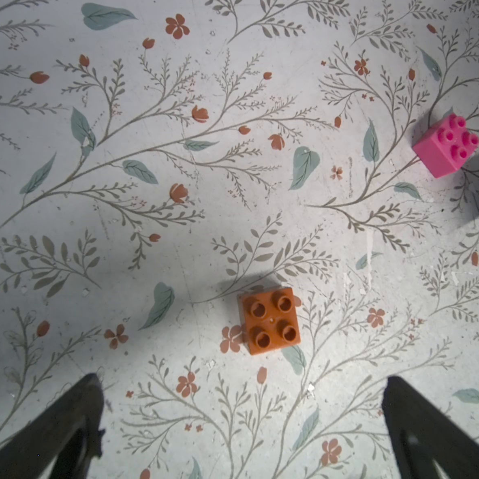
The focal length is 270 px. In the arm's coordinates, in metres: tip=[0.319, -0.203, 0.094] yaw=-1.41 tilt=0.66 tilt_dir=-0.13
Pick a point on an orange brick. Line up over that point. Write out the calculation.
Orange brick: pixel (270, 322)
Going straight down, the gripper lands at: (224, 343)
Offset right in the picture ≈ 0.025 m
Offset up in the picture ≈ 0.013 m
Picture right, in the arm's axes = (cos(yaw), sin(yaw)) = (cos(-1.41), sin(-1.41)) = (0.160, -0.987)
Picture up, in the arm's axes = (-sin(yaw), cos(yaw)) = (0.987, 0.160)
Move = offset right · picture right + offset up · picture up = 0.025 · (0.160, -0.987) + 0.013 · (0.987, 0.160) = (0.017, -0.023) m
New position = tip + move = (0.319, -0.203) + (0.017, -0.023) = (0.336, -0.226) m
Distance to move = √(0.017² + (-0.023)²) = 0.029 m
Lined up before the move (within 0.02 m)? 0.029 ≥ 0.02, so no
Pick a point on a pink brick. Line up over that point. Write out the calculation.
Pink brick: pixel (446, 145)
Going straight down, the gripper lands at: (224, 343)
Offset right in the picture ≈ 0.163 m
Offset up in the picture ≈ 0.129 m
Picture right, in the arm's axes = (cos(yaw), sin(yaw)) = (cos(-1.41), sin(-1.41)) = (0.160, -0.987)
Picture up, in the arm's axes = (-sin(yaw), cos(yaw)) = (0.987, 0.160)
Move = offset right · picture right + offset up · picture up = 0.163 · (0.160, -0.987) + 0.129 · (0.987, 0.160) = (0.153, -0.140) m
New position = tip + move = (0.319, -0.203) + (0.153, -0.140) = (0.472, -0.343) m
Distance to move = √(0.153² + (-0.140)²) = 0.207 m
Lined up before the move (within 0.02 m)? 0.207 ≥ 0.02, so no
